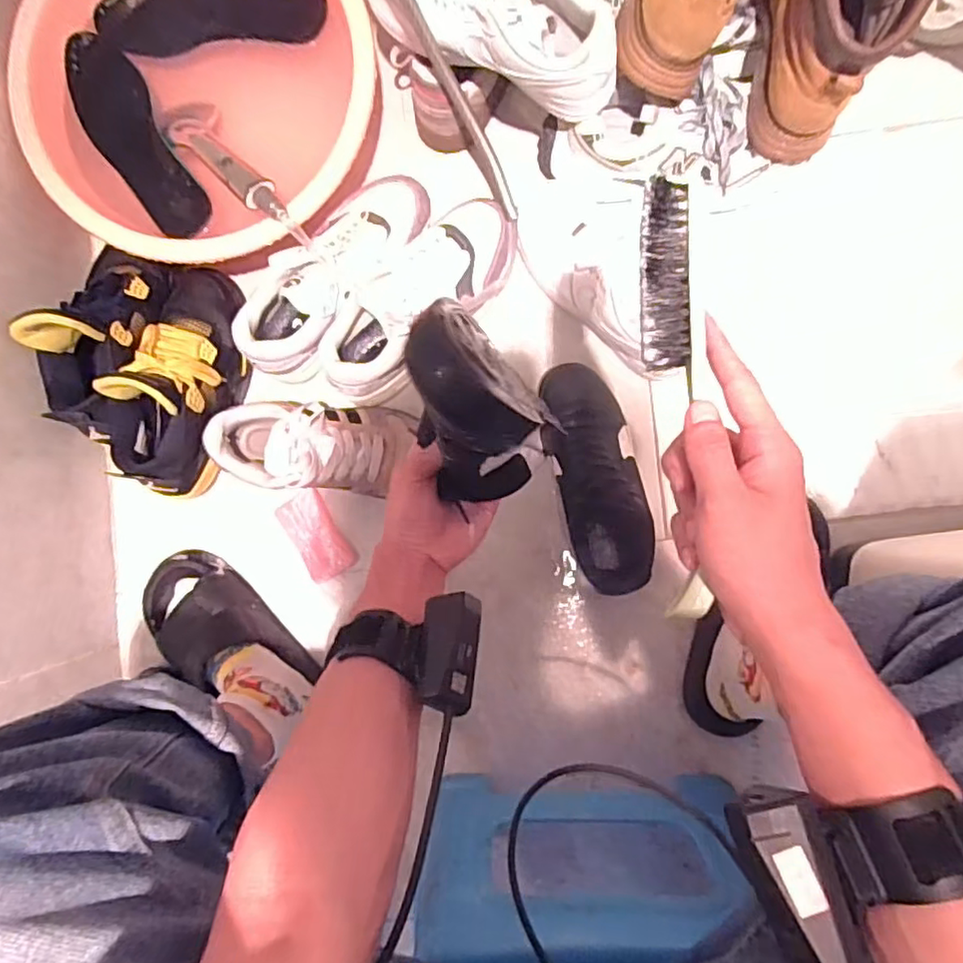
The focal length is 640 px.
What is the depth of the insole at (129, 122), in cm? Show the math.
Opposite edges: (74, 33), (186, 238)
Physical size across the line of sight ≈ 25.2 cm
Size in pixels = √((186 - 74)² + (238 - 33)²) = 234 px
Depth = focal length · physical size / size in pixels = 640 · 25.2 / 234 = 68.9 cm
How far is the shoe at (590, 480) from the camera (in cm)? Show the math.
Opposite edges: (567, 363), (628, 594)
Physical size across the line of sight ≈ 26.6 cm
Size in pixels = √((628 - 567)² + (594 - 363)²) = 239 px
Depth = focal length · physical size / size in pixels = 640 · 26.6 / 239 = 71.2 cm
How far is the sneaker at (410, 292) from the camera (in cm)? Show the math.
Opposite edges: (327, 381), (499, 210)
Physical size across the line of sight ≈ 26.5 cm
Size in pixels = √((499 - 327)² + (381 - 210)²) = 243 px
Depth = focal length · physical size / size in pixels = 640 · 26.5 / 243 = 69.8 cm
